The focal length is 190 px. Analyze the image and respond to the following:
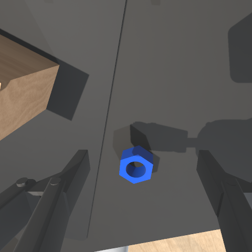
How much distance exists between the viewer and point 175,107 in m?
0.169

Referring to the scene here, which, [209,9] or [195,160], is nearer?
[209,9]

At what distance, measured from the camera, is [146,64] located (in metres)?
0.156

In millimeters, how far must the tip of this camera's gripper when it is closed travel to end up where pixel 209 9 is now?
121

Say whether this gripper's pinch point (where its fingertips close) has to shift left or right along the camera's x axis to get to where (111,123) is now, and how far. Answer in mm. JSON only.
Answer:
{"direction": "left", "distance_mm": 25}

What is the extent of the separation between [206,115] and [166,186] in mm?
94

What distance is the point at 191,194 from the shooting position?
0.697ft

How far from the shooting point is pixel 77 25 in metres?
0.149

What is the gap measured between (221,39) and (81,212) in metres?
0.245

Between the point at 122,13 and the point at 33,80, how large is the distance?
81mm

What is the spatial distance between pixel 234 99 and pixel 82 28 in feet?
0.466

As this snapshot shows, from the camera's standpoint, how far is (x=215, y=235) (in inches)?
50.99

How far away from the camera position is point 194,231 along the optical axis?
0.240 metres

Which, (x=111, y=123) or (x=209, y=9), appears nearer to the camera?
(x=209, y=9)

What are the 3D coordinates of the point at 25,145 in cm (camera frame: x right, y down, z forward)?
(-10.6, 2.1, 20.7)

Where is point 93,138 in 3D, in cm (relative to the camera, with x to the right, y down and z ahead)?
(-3.3, 1.3, 19.3)

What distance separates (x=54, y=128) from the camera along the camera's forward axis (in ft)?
0.634

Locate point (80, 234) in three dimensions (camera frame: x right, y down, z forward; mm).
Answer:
(-62, 150, 264)

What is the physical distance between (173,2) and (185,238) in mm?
1575

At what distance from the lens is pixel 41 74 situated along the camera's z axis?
0.141m

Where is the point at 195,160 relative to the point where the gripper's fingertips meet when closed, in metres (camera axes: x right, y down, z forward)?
(0.063, 0.015, 0.075)

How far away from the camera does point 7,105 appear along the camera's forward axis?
11.9 cm

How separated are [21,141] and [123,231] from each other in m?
0.174
